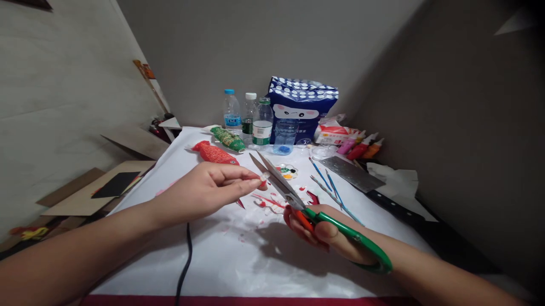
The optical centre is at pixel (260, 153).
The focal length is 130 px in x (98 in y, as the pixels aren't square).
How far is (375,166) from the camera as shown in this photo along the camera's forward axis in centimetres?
39.2

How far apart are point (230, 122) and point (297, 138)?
10.84 inches

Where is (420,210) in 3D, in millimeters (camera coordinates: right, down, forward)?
(358, 169, 299)

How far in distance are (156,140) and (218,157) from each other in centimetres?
190.1

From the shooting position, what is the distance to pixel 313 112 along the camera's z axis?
42.2cm

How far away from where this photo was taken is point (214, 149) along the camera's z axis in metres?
0.39

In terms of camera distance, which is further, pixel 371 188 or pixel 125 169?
pixel 125 169

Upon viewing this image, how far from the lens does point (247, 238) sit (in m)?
0.24

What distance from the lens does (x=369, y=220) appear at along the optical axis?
28.2 centimetres

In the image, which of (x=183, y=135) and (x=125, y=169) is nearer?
(x=183, y=135)

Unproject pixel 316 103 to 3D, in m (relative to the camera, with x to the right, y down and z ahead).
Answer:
(0.163, -0.198, 0.393)

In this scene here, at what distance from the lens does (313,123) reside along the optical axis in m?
0.49

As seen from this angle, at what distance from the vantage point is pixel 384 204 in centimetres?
30.9

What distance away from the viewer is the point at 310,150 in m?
0.52

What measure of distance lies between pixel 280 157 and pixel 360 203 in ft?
0.86

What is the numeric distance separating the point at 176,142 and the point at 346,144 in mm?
657

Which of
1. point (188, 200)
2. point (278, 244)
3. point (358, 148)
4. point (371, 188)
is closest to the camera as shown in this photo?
point (188, 200)

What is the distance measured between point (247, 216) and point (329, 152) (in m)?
0.41

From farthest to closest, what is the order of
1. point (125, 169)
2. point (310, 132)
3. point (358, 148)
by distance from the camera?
point (125, 169)
point (310, 132)
point (358, 148)

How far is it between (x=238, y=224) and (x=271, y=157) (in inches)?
10.87

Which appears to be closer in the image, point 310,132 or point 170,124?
point 310,132

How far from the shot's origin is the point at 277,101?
15.45 inches

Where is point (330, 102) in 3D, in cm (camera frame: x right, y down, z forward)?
(20.4, -20.1, 39.5)
